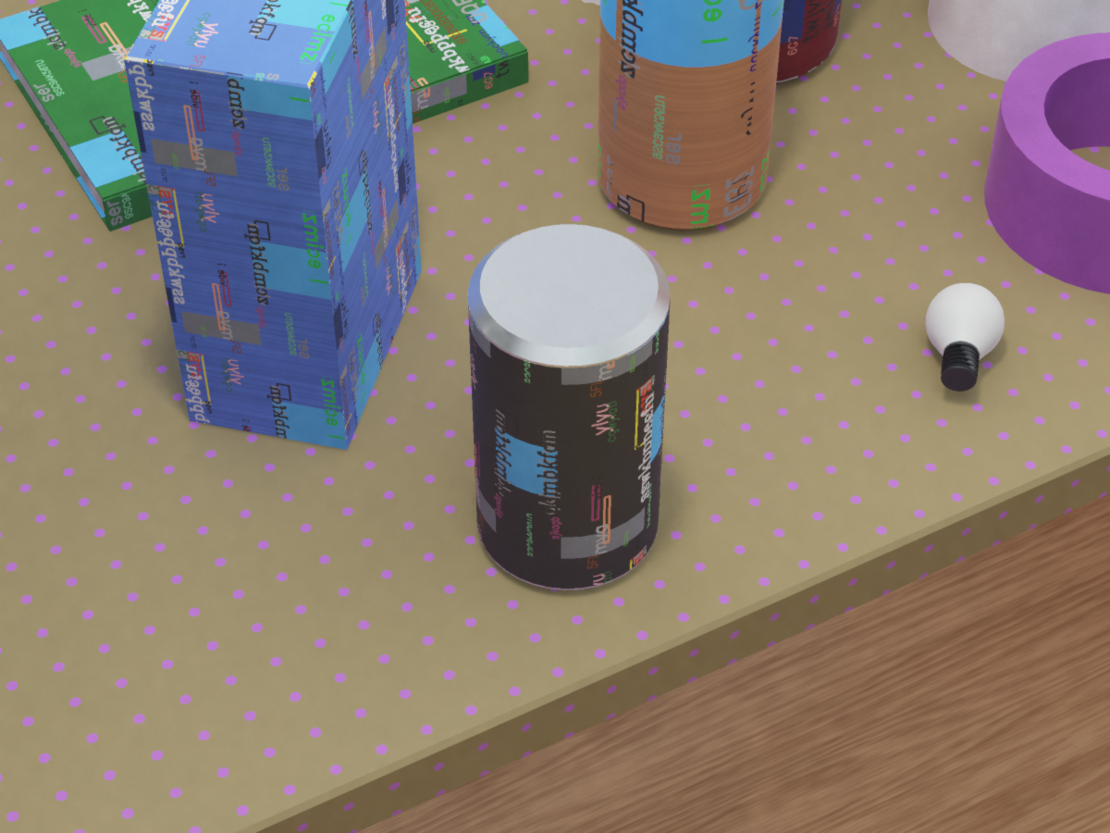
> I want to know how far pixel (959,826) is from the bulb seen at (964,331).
77.7 cm
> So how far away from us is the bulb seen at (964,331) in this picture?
83.2 cm
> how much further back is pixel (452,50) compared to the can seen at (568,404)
25.8 cm
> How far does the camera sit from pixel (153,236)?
90.4 cm
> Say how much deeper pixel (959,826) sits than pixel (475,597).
75.3 cm
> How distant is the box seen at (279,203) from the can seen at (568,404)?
12.3 cm
